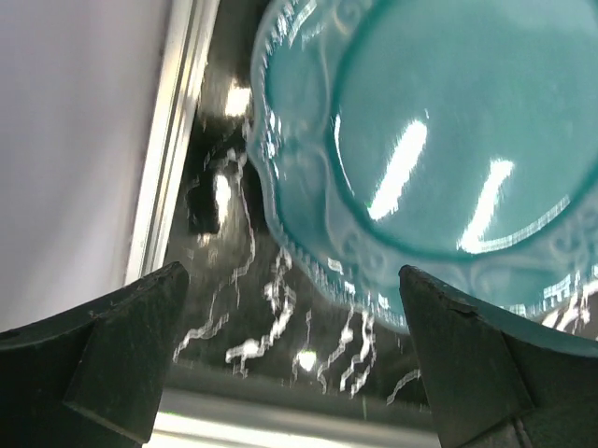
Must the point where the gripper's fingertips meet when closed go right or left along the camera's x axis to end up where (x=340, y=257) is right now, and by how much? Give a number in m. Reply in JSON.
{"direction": "right", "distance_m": 0.021}

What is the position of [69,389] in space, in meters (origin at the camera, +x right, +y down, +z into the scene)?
(-0.046, 0.032, 0.072)

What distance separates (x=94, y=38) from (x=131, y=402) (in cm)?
13.8

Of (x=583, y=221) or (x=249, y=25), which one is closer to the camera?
(x=249, y=25)

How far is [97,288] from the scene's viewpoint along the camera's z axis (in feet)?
0.613

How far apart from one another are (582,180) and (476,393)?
14.6 cm

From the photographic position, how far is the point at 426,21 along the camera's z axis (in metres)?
0.151

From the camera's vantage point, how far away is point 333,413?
0.237 metres

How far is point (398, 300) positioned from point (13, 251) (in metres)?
0.190

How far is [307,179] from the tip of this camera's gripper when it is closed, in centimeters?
4.1

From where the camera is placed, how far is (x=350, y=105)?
15.7cm

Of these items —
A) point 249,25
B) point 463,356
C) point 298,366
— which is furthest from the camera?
point 298,366

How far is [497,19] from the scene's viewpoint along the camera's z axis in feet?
0.510

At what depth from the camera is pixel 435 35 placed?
154mm

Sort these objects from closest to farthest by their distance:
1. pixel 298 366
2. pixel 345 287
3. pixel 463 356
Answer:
pixel 463 356, pixel 345 287, pixel 298 366

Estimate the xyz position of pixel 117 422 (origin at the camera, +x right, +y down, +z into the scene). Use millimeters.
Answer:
(-47, 50, 92)

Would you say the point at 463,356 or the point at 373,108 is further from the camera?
the point at 373,108

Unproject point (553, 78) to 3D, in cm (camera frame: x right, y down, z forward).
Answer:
(11.6, -6.8, 16.5)

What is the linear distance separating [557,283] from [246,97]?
177mm

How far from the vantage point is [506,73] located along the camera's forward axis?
0.537ft

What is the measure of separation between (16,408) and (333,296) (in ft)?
0.425

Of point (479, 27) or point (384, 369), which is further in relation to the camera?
point (384, 369)

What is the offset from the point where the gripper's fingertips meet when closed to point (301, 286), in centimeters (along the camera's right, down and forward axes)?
(0.2, 1.3, 4.9)

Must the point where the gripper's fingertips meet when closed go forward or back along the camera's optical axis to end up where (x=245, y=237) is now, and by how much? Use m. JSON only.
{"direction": "forward", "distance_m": 0.036}

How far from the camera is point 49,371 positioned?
0.216ft

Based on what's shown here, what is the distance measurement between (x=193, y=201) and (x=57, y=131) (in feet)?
0.213

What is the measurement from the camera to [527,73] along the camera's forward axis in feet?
0.539
